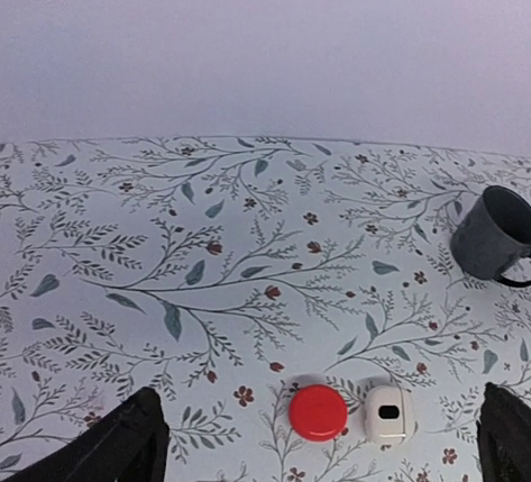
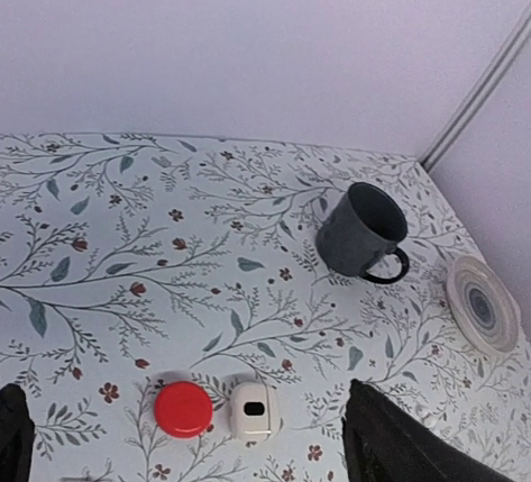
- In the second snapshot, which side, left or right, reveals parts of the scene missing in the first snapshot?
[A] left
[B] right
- B
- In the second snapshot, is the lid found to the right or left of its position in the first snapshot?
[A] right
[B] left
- B
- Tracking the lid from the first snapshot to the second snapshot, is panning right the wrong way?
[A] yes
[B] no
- A
